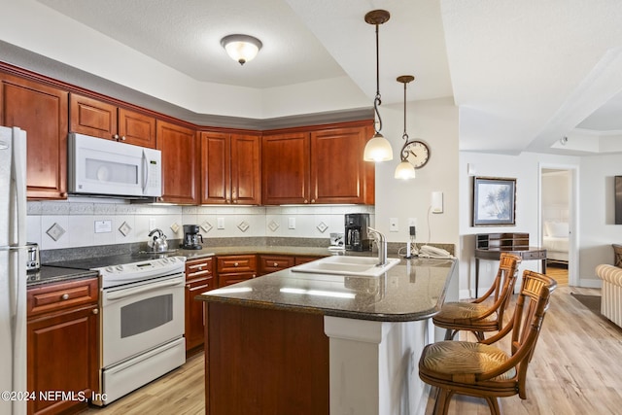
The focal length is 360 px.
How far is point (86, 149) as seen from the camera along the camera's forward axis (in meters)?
2.55

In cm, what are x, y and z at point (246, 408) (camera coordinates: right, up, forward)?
(-28, -88, 157)

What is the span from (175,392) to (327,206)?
220cm

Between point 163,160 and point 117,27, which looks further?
point 163,160

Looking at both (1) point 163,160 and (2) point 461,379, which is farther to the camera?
(1) point 163,160

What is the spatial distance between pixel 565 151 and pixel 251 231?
5008 millimetres

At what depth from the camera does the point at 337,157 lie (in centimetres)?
355

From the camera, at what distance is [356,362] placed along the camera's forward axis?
1.32 m

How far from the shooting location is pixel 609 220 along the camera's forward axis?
19.6ft

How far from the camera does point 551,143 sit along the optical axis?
500 cm

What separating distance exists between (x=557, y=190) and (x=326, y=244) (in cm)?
695

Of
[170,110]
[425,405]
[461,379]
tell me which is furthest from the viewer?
[170,110]

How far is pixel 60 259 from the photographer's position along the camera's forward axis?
8.83 ft

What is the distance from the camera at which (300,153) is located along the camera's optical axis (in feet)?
12.2

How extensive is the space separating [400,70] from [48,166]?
96.8 inches

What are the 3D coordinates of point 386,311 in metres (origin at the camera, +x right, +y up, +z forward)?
(0.27, -0.38, 1.30)

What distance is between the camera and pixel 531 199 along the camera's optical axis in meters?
5.84

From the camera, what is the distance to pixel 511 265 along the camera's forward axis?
2.20 metres

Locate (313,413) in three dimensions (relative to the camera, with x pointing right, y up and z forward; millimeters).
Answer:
(10, -817, 1428)

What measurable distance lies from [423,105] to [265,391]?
263cm

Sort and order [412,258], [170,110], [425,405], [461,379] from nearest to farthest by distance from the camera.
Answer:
[461,379]
[425,405]
[412,258]
[170,110]

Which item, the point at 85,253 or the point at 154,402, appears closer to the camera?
the point at 154,402

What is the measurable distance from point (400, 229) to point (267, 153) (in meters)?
1.62
